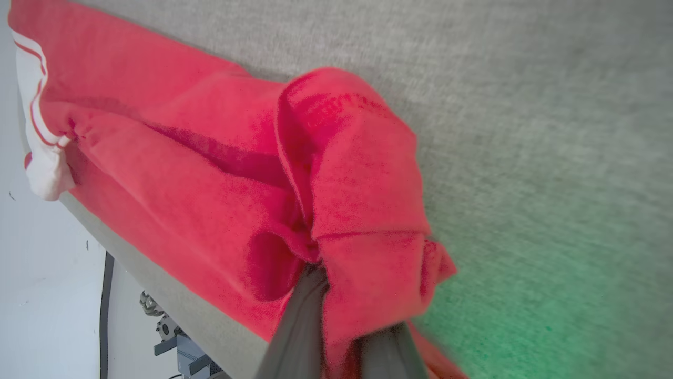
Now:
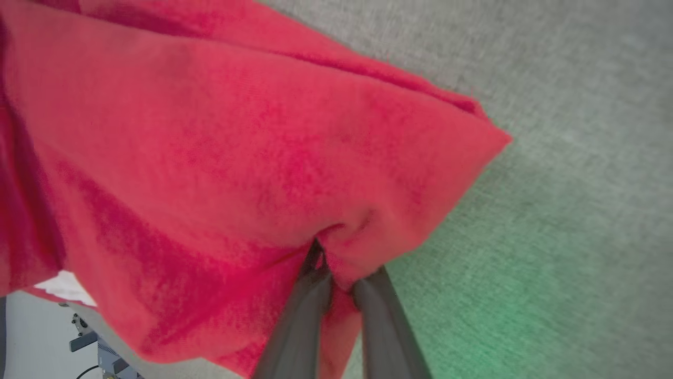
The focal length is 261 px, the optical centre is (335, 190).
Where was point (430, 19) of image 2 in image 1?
out of view
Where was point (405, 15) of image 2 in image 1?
out of view
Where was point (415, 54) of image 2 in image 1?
out of view
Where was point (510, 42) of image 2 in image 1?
out of view
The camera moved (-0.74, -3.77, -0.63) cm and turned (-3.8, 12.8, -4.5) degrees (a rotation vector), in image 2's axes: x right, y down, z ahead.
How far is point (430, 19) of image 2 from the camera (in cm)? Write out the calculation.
Match in image 1: out of view, so can't triangulate
Depth by eye ≈ 9.0 cm
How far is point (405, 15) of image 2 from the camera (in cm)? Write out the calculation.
Match in image 1: out of view, so can't triangulate
Depth by eye ≈ 9.2 cm
